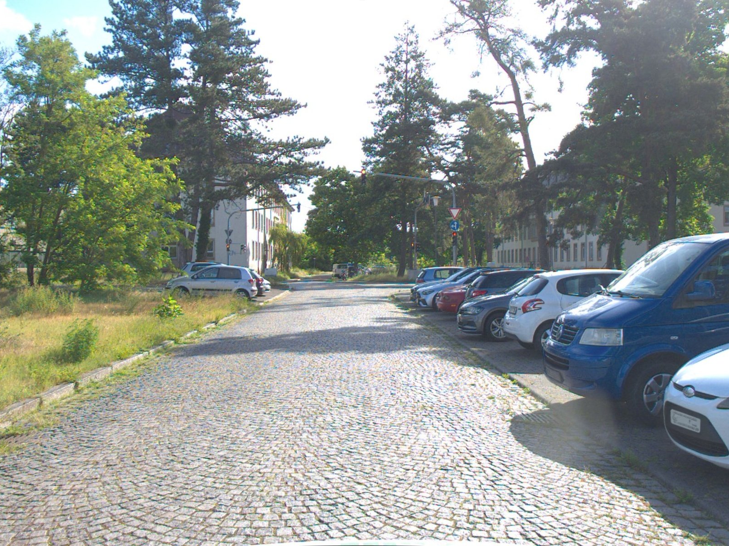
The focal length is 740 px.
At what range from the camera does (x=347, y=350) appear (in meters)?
13.3

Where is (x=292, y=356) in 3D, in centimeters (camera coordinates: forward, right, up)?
(1258, -123, -136)

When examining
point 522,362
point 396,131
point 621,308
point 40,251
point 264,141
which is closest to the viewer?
point 621,308

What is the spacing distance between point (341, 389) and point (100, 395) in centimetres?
306

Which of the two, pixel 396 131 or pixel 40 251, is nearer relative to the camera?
pixel 40 251

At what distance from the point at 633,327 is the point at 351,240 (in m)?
64.6

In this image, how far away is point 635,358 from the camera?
7.52 metres

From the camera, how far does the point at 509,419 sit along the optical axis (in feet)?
25.8

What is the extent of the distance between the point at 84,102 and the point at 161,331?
15.0 metres

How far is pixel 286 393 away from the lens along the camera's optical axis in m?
8.85

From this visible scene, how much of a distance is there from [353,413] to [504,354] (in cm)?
632

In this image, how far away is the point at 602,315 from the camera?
786cm

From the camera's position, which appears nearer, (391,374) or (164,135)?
(391,374)

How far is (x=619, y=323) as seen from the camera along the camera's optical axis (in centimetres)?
757

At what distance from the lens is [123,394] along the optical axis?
9200 millimetres

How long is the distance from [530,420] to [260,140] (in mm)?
45944

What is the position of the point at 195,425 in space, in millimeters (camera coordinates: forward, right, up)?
(7171, -1647, -1419)

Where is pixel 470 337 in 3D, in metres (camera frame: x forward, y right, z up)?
(16.54, 2.39, -1.39)

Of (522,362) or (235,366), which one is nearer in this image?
(235,366)

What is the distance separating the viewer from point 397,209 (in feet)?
242

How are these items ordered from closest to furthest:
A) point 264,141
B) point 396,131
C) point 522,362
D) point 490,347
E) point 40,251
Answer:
point 522,362
point 490,347
point 40,251
point 264,141
point 396,131

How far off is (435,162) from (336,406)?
63.6m

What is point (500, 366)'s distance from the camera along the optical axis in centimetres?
1195
